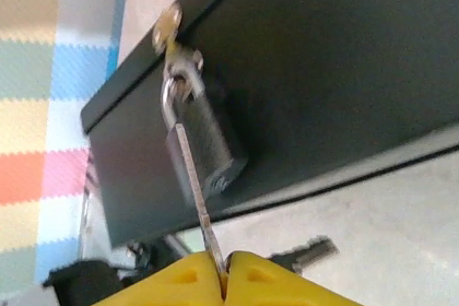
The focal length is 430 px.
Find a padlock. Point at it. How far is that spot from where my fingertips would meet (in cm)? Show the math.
Where the fingertips would meet: at (223, 278), depth ≈ 9.3 cm
Padlock: at (215, 148), depth ≈ 14.0 cm
Forward = object depth − fingertip depth = 14.0 − 9.3 = 4.7 cm
Right of the fingertips ≈ -0.2 cm
Down from the fingertips ≈ -2.5 cm
Straight-line distance = √(forward² + right² + down²) = √(4.7² + (-0.2)² + (-2.5)²) = 5.3 cm
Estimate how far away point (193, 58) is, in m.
0.160
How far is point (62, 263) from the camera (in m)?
0.769
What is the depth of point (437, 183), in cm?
26.8
